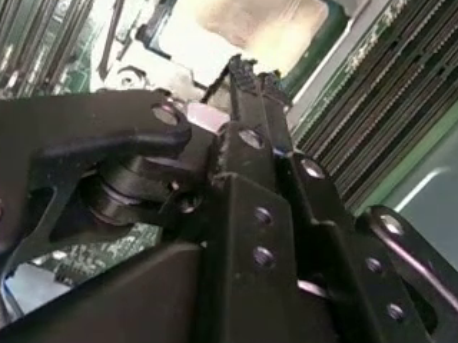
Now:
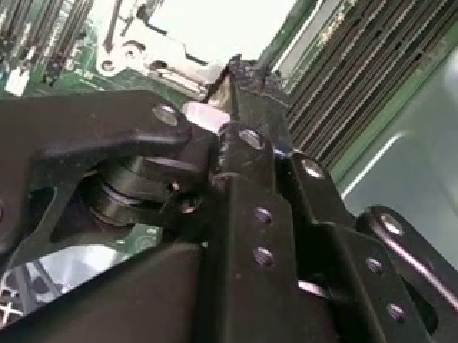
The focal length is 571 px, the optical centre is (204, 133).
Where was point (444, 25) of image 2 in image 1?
out of view
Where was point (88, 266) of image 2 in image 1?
hidden
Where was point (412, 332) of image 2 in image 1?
on the gripper
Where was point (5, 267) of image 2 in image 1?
on the gripper
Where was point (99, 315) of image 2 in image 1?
on the gripper
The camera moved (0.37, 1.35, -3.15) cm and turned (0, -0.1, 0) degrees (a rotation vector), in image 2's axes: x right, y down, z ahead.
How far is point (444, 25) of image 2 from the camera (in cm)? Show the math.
Same point in image 1: out of view, so can't triangulate
Estimated depth ≈ 21.9 cm
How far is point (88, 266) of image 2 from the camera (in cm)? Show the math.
Same point in image 1: hidden, so can't triangulate
Estimated depth ≈ 31.4 cm
